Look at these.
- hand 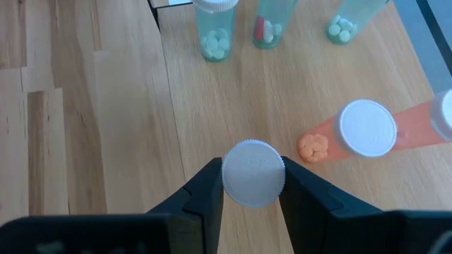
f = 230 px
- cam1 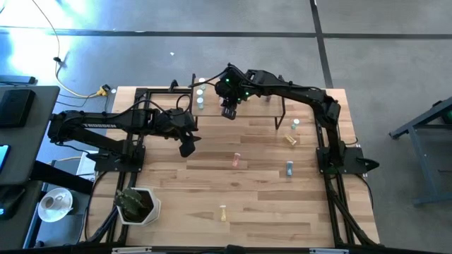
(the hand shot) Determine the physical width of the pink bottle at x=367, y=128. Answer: My estimate is 22 millimetres.
